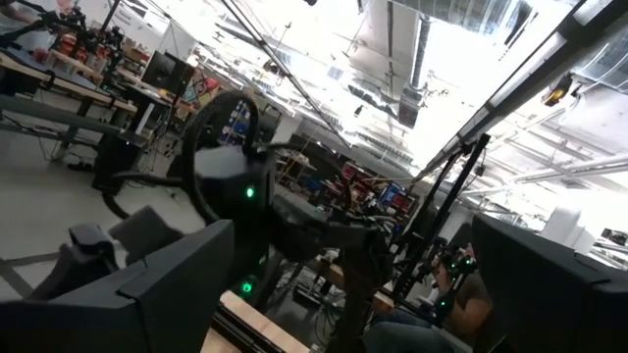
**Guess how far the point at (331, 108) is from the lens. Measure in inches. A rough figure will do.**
approximately 224 inches

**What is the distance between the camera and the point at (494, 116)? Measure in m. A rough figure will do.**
approximately 2.54 meters

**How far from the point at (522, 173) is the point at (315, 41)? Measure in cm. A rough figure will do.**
approximately 395 centimeters

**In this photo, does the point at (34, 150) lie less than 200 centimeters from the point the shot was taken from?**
no

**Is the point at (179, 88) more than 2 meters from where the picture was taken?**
yes

